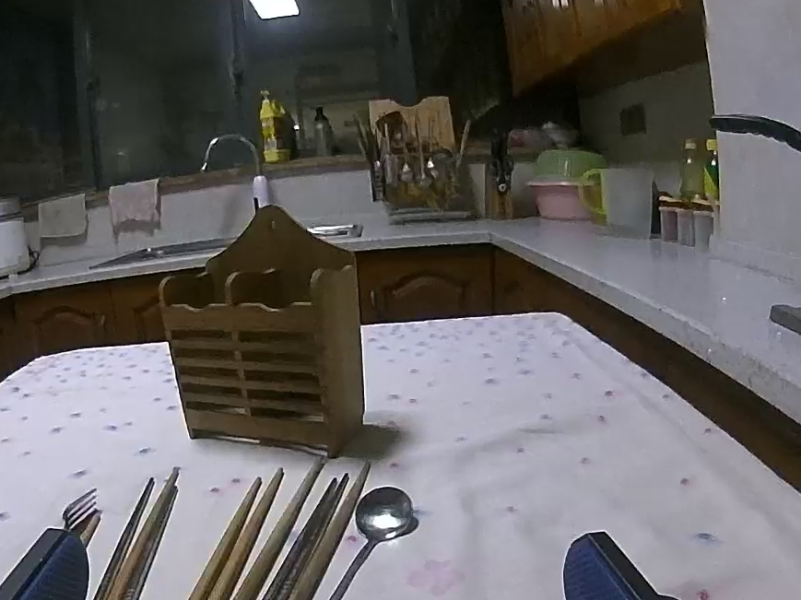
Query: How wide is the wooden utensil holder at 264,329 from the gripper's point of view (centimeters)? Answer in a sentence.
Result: I'd put it at 15.8 cm.
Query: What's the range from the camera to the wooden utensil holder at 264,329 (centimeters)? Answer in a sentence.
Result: Its depth is about 41.3 cm.
